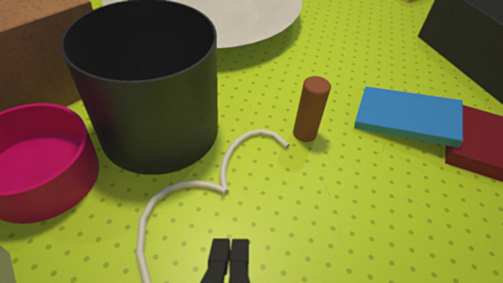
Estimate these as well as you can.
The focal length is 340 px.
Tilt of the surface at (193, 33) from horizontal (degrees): 90 degrees
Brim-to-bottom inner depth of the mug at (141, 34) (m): 0.076 m
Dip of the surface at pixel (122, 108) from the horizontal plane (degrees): 90 degrees
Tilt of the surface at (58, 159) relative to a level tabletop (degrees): 0 degrees
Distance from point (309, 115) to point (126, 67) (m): 0.139 m
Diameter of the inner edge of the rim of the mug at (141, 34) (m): 0.084 m
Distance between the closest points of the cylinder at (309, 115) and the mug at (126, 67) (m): 0.057 m
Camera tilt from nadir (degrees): 41 degrees
